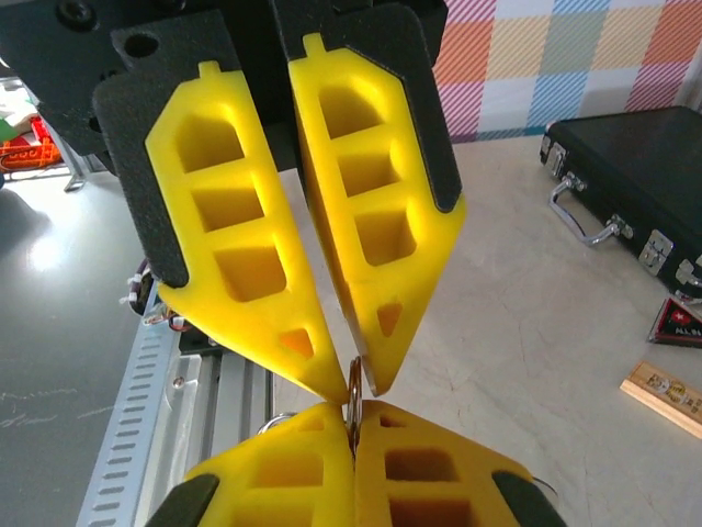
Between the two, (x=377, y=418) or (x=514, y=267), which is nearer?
(x=377, y=418)

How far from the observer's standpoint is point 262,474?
68 mm

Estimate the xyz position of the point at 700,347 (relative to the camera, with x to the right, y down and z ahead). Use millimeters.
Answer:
(310, 72, 373)

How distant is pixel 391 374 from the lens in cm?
7.9

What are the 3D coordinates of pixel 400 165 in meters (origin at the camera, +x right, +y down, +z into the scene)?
(0.010, -0.018, 0.077)

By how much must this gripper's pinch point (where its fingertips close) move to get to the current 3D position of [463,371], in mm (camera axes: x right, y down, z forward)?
(100, 57, 279)

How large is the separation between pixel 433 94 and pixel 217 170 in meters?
0.04

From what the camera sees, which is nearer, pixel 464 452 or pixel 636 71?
pixel 464 452

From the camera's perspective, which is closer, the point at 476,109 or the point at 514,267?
the point at 514,267

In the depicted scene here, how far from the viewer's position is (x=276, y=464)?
0.236 ft

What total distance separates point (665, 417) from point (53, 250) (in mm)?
658

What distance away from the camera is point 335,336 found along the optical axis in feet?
1.34

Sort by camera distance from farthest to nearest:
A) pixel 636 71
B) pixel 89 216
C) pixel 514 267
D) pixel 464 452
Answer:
pixel 636 71, pixel 89 216, pixel 514 267, pixel 464 452

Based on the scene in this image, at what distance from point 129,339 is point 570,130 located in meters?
0.57

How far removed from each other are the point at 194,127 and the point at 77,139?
4.6 cm

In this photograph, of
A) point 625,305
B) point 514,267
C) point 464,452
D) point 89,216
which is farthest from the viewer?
point 89,216

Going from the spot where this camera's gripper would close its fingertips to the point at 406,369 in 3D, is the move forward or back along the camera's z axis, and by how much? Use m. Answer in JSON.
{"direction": "forward", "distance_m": 0.285}

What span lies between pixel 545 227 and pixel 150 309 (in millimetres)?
458

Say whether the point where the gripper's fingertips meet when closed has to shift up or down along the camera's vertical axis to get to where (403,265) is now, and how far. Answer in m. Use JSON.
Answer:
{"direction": "up", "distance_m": 0.035}

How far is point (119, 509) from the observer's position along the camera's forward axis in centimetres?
30.4

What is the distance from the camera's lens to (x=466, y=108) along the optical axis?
711 millimetres

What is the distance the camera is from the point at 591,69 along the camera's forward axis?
69.4cm

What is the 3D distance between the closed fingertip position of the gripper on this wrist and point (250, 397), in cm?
29.6

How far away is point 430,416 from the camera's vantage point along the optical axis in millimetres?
343

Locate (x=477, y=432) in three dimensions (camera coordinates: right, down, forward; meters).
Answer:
(0.102, 0.129, 0.332)

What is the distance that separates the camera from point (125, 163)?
2.86 inches

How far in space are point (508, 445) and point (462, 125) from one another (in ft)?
1.83
